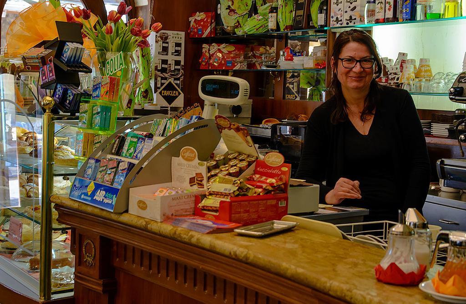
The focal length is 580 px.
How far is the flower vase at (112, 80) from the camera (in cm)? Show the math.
Endpoints: (118, 52), (118, 115)
True size ≈ 29.9 cm
Size in the image = 115 − 52 = 63 px
Distance from the camera = focal length × true size / size in the image = 580 × 29.9 / 63 = 275.3 cm
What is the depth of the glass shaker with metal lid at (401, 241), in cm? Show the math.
Endpoints: (401, 211), (383, 269)
True size ≈ 12.4 cm
Size in the image = √((401 − 383)² + (269 − 211)²) = 61 px
Distance from the camera = focal length × true size / size in the image = 580 × 12.4 / 61 = 117.9 cm
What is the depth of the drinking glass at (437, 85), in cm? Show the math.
Endpoints: (430, 86), (444, 86)
True size ≈ 9.8 cm
Size in the image = 444 − 430 = 14 px
Distance from the camera = focal length × true size / size in the image = 580 × 9.8 / 14 = 406.0 cm
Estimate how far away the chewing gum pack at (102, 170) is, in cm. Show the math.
Endpoints: (105, 158), (98, 182)
True size ≈ 8.8 cm
Size in the image = √((105 − 98)² + (182 − 158)²) = 25 px
Distance from the camera = focal length × true size / size in the image = 580 × 8.8 / 25 = 204.2 cm
